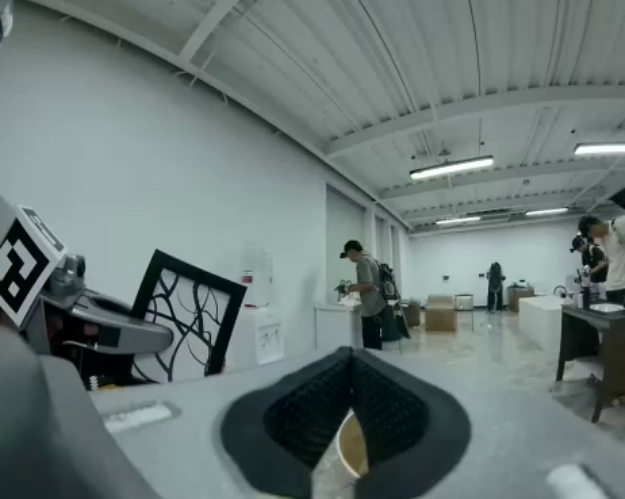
> Who's closer to the camera, the spot at pixel <248, 152> or the spot at pixel <401, 180>?
The spot at pixel <248, 152>.
> What's the z-distance of the spot at pixel <194, 158> from the camera?
149 centimeters.
> In three-dimensional space, how far apart are the spot at pixel <537, 300> and the spot at pixel <194, 158>?
500 centimeters.
